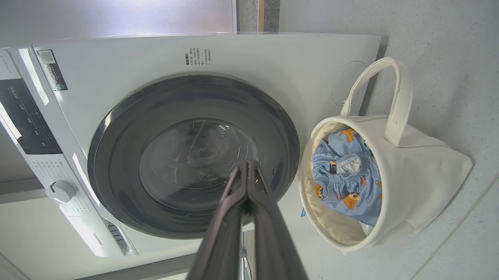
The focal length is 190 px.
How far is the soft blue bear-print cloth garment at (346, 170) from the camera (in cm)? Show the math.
Actual size ≈ 19.1 cm
Edge pixels: (341, 131), (352, 217)
Size in pixels = sqrt((352 - 341)^2 + (217 - 131)^2) = 87 px
Distance = focal length * actual size / size in pixels = 190 * 19.1 / 87 = 41.7 cm
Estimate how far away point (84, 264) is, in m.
1.432
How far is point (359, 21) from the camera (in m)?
0.543
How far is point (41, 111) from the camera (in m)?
0.355
